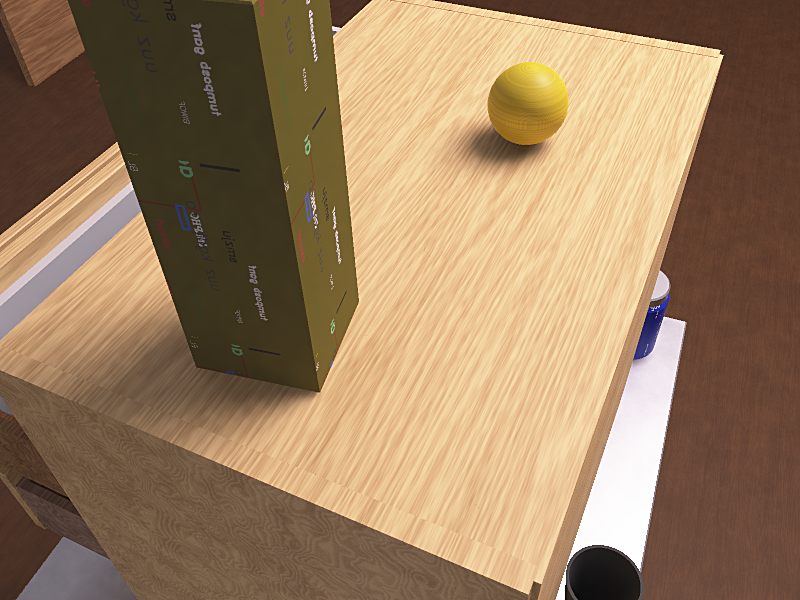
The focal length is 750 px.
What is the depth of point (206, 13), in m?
0.254
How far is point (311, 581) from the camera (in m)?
0.425
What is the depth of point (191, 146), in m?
0.298
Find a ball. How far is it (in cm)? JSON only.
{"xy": [528, 103], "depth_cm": 50.7}
